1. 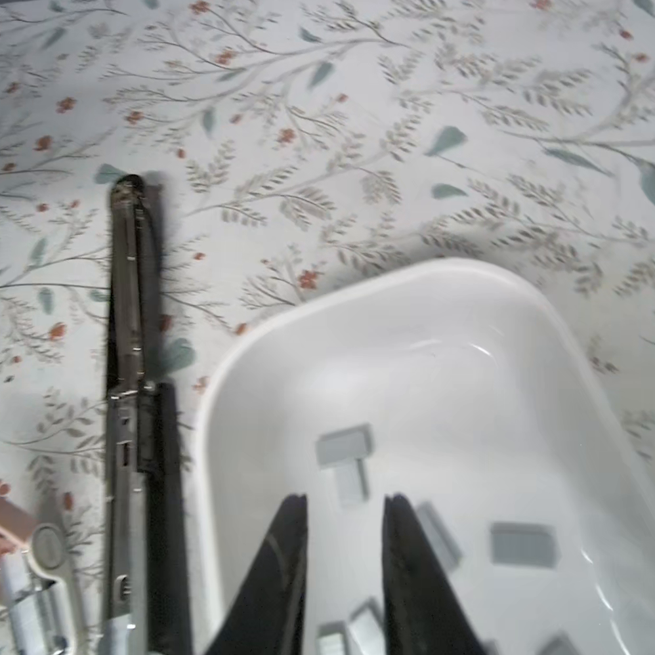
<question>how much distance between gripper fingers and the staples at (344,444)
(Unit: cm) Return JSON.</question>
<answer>{"result_cm": 14.1}</answer>
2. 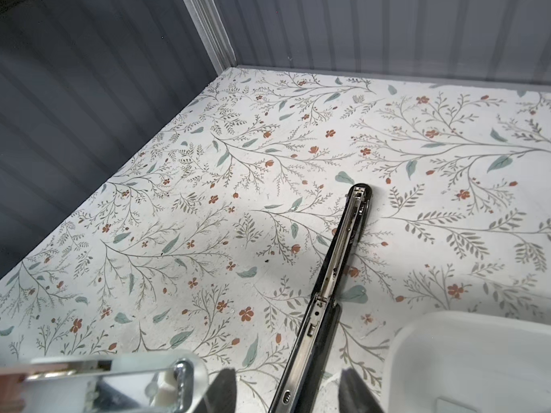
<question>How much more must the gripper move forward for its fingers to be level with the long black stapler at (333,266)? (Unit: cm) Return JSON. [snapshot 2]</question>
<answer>{"result_cm": 17.4}</answer>
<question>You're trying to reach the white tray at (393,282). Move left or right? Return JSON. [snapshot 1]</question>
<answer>{"result": "right"}</answer>
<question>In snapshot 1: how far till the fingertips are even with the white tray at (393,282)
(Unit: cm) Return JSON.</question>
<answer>{"result_cm": 11.5}</answer>
